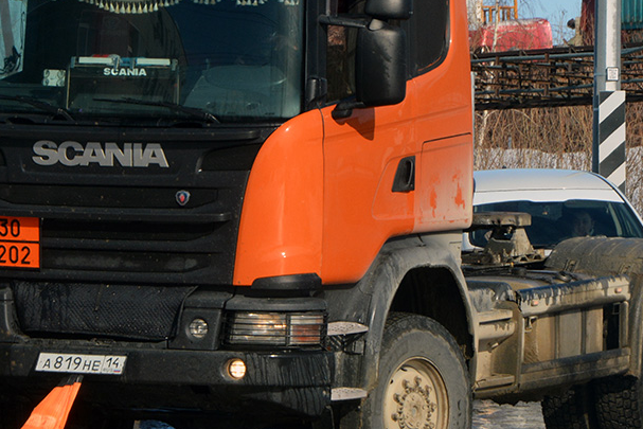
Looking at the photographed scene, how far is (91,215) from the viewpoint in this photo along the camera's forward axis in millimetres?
6978

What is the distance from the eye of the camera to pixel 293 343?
685cm

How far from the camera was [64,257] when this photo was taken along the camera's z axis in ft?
23.2

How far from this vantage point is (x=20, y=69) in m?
7.22

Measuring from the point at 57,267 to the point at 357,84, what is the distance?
167cm

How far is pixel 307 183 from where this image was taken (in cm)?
693

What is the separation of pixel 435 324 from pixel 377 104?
53.4 inches

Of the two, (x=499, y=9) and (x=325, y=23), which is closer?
(x=325, y=23)

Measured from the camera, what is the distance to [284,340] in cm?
682

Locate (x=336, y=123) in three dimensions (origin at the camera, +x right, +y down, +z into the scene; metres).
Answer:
(0.07, -0.43, 7.09)

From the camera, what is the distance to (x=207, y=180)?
22.4 feet

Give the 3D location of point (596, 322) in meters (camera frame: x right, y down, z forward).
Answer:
(1.70, 0.67, 9.38)

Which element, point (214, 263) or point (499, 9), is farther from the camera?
point (499, 9)

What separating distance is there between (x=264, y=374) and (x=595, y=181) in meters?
6.66

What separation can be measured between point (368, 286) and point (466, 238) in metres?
2.46

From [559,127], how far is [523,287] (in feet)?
88.2

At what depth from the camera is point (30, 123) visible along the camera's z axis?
7083mm

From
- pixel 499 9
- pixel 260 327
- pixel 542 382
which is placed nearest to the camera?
pixel 260 327

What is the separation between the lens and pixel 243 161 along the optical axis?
22.4 feet

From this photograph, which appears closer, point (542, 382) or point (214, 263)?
point (214, 263)

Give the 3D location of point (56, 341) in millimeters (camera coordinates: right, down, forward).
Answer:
(-1252, 601, 7076)

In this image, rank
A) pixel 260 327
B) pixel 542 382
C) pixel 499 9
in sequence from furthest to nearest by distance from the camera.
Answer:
pixel 499 9
pixel 542 382
pixel 260 327

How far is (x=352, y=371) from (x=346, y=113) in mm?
1215
